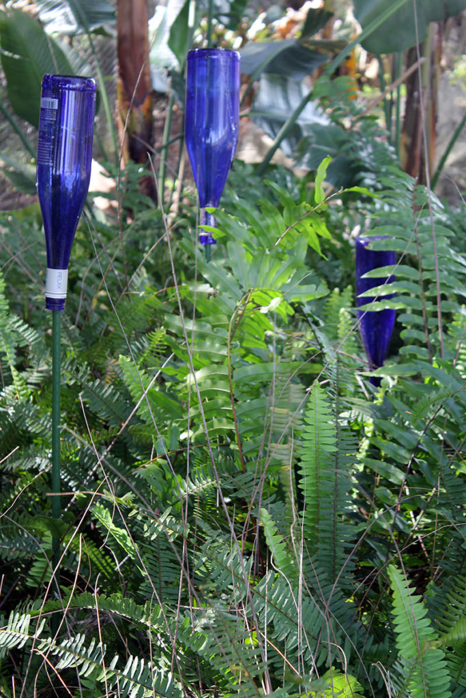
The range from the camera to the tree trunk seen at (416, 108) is 2.60m.
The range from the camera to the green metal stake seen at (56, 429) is 1.18m.
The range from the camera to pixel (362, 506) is 1.29m.
